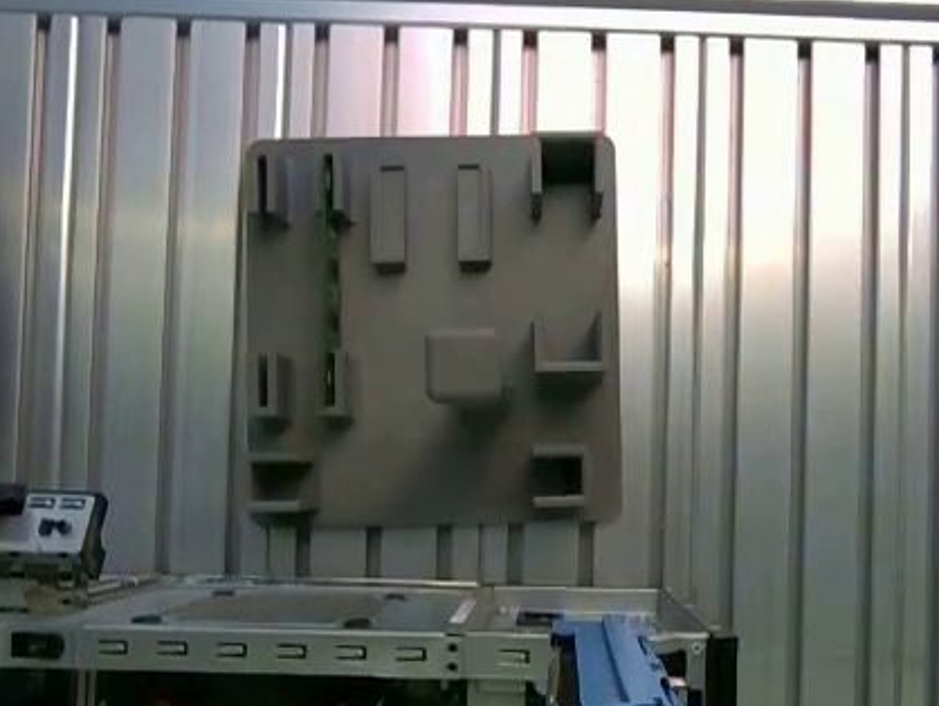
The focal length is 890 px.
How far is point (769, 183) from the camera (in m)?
0.511
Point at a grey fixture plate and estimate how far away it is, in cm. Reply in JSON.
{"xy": [434, 360], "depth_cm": 35.7}
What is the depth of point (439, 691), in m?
0.475
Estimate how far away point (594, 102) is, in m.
0.510
